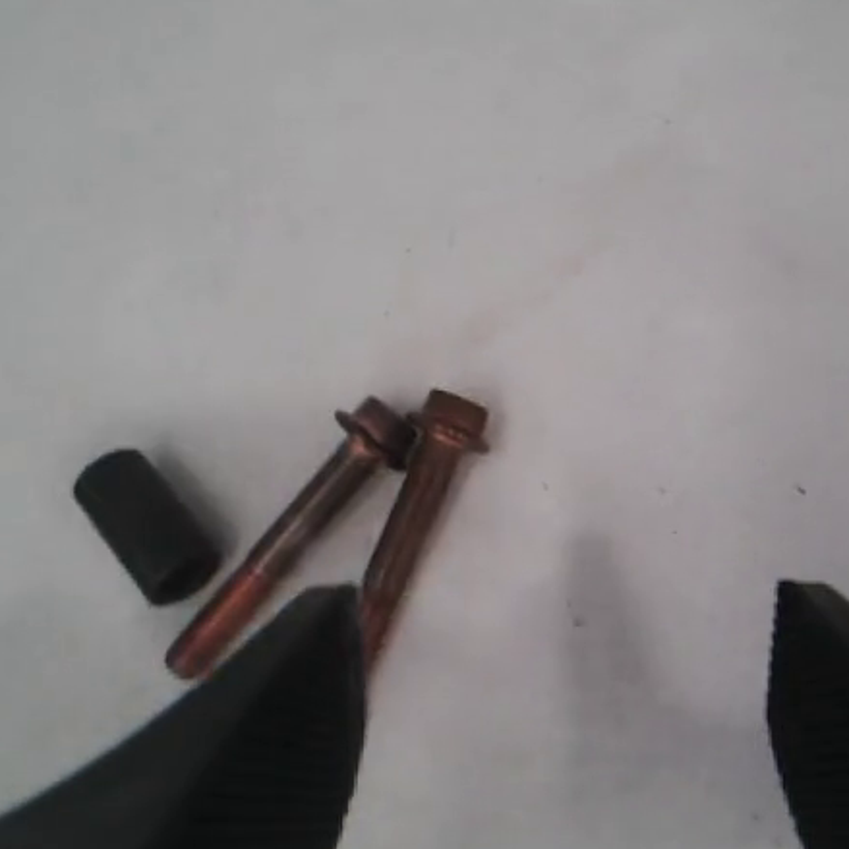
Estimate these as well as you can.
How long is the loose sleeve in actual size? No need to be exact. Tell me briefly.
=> 0.04 metres, roughly.
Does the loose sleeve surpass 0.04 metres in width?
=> No
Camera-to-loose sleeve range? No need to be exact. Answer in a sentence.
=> The depth is 0.20 metres.
